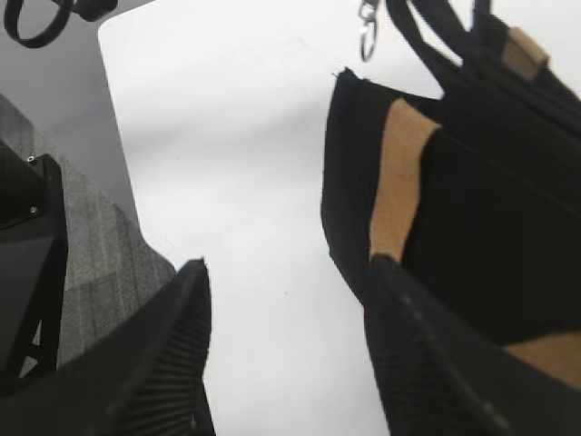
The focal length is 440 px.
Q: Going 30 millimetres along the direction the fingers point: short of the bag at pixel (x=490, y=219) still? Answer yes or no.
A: Yes.
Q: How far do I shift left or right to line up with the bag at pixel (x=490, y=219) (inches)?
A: Right: 3.7 inches.
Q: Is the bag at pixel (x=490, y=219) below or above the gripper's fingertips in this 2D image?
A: Above.
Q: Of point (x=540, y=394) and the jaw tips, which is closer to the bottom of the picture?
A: Point (x=540, y=394).
